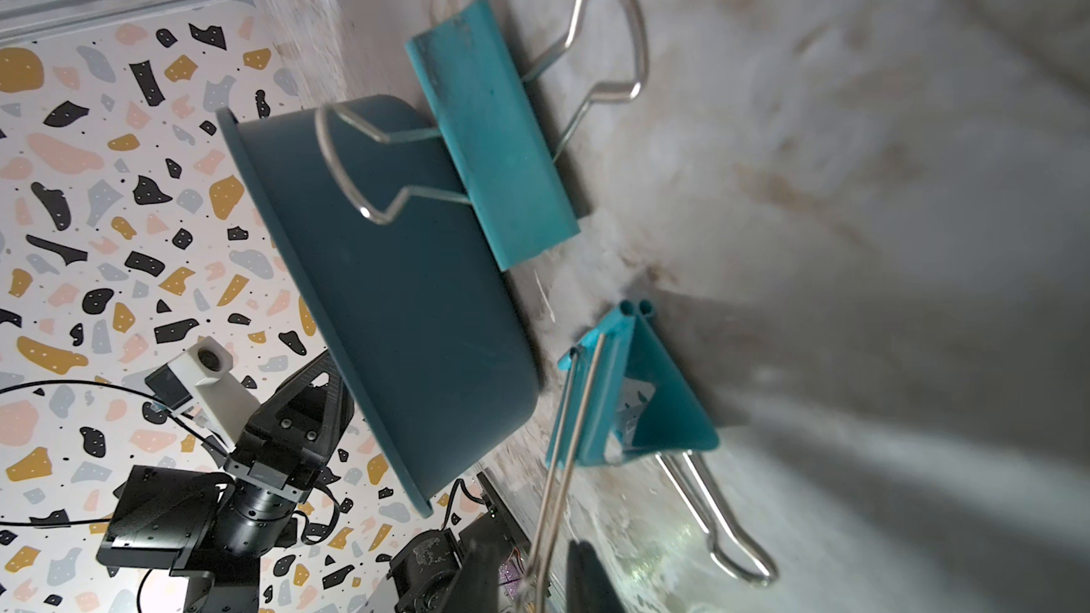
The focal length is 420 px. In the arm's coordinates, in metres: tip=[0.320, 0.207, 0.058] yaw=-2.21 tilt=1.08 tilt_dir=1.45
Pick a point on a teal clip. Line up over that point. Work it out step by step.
Teal clip: at (646, 394)
Where the gripper would land: (680, 459)
Gap right in the image ≈ -0.010 m
Gap up in the image ≈ 0.025 m
Image right, in the arm's axes = (cos(yaw), sin(yaw)) = (cos(-2.21), sin(-2.21)) = (-0.597, -0.803)
Image up, in the arm's axes = (-sin(yaw), cos(yaw)) = (0.803, -0.597)
Move = gap right · image right + gap up · image up = -0.010 · (-0.597, -0.803) + 0.025 · (0.803, -0.597) = (0.026, -0.007) m
New position = tip + move = (0.320, 0.207) + (0.026, -0.007) = (0.346, 0.200) m
Length of the move = √(0.026² + (-0.007)²) = 0.027 m
Already lined up (within 0.02 m)? 0.027 ≥ 0.02, so no
